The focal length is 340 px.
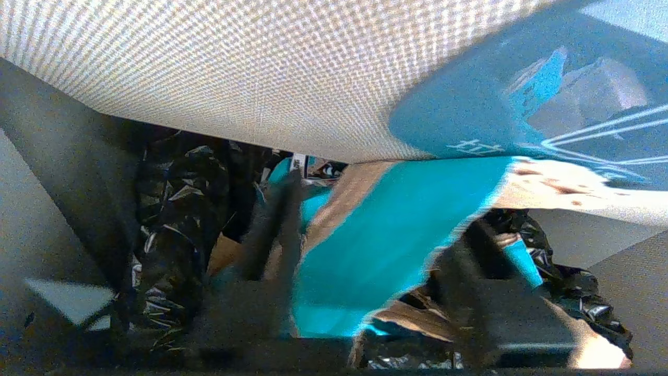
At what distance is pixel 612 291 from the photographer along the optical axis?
349mm

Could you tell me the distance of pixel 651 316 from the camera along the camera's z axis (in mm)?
342

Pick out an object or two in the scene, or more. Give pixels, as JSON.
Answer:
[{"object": "torn cardboard scrap", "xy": [386, 244]}, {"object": "black bin liner", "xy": [177, 208]}]

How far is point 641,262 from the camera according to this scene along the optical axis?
384mm
